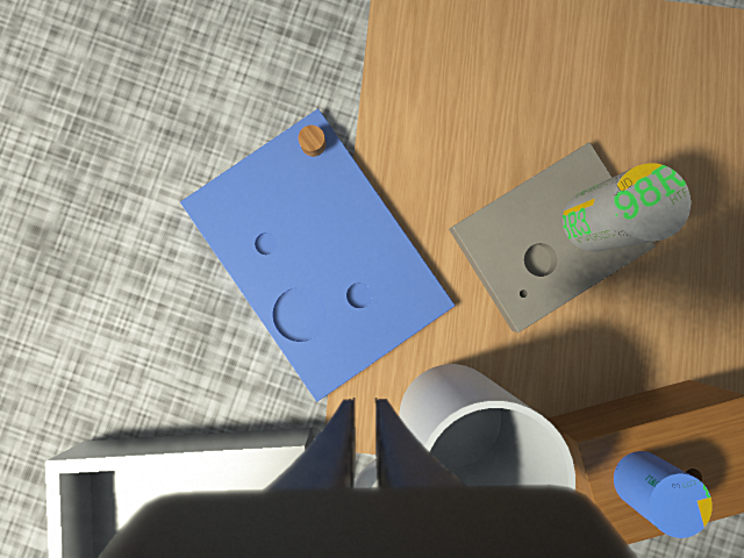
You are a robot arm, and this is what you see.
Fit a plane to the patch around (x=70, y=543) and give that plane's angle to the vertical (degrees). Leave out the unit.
0
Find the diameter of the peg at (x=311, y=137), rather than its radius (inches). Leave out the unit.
0.6
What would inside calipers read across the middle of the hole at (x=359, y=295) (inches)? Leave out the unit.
0.6
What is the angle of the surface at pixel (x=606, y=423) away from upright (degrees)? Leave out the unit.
0
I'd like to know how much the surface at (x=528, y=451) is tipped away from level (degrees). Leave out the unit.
90
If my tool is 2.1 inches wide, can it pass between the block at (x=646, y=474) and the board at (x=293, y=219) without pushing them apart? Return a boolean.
True
